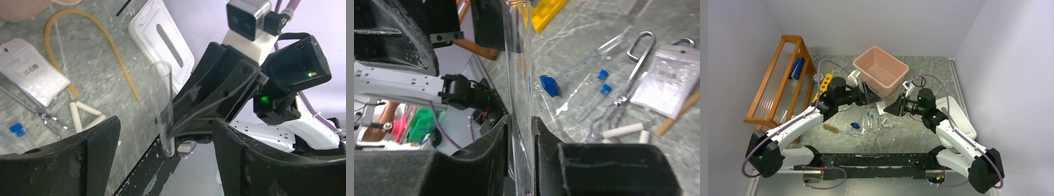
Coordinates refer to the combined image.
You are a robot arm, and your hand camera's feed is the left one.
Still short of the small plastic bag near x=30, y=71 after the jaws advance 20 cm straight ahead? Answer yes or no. no
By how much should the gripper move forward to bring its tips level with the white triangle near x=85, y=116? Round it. 0.10 m
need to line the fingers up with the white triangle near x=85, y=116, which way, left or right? left
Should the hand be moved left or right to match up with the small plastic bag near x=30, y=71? left
